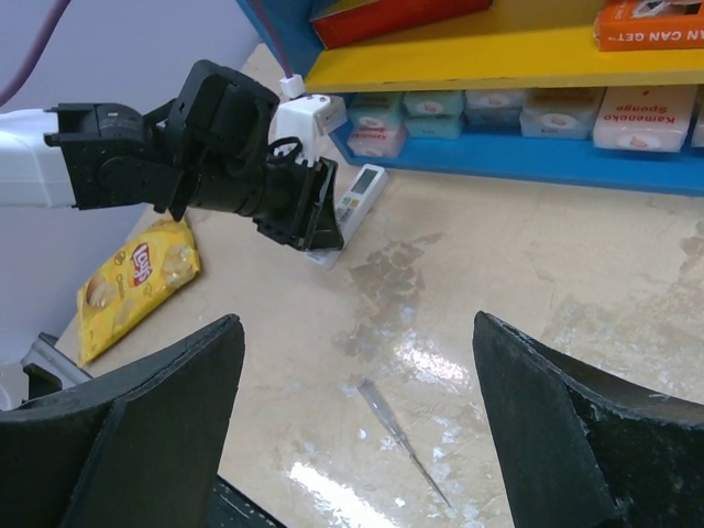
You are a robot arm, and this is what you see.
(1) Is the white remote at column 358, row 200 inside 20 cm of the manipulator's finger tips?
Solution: No
